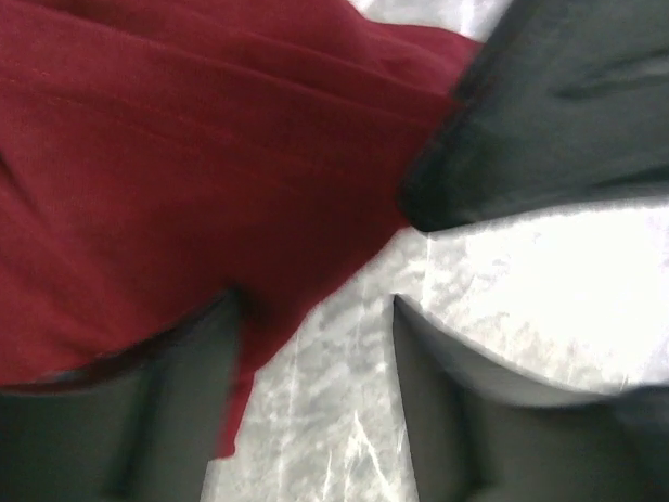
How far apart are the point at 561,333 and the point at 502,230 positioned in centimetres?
10.8

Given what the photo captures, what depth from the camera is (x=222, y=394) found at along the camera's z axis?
124 mm

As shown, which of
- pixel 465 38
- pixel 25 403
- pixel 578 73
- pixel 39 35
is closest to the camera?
pixel 25 403

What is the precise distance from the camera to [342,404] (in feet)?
0.790

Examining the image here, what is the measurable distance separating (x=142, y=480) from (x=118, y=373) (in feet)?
0.063

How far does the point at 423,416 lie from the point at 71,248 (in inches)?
5.30

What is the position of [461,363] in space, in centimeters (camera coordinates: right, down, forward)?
(2.5, 2.3, 8.5)

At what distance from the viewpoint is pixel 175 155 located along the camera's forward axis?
0.147m

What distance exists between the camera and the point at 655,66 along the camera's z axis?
6.6 cm

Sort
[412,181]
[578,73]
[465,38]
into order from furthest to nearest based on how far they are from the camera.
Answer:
[465,38]
[412,181]
[578,73]

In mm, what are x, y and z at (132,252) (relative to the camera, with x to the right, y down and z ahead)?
(-74, 0, 154)

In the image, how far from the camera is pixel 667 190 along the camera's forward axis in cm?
7.4

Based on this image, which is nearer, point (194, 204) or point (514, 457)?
point (514, 457)

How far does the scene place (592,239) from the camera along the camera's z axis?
0.304 metres

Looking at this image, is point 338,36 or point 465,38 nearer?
point 338,36

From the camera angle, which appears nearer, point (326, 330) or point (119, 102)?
point (119, 102)

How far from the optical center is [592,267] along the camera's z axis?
0.311 metres

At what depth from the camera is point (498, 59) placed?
7.5cm

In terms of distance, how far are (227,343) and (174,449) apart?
4.3 centimetres

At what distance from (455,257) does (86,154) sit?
19.5cm

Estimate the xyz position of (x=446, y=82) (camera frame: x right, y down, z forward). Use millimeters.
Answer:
(51, -76, 192)

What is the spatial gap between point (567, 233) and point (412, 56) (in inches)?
7.18

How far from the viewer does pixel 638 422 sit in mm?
33
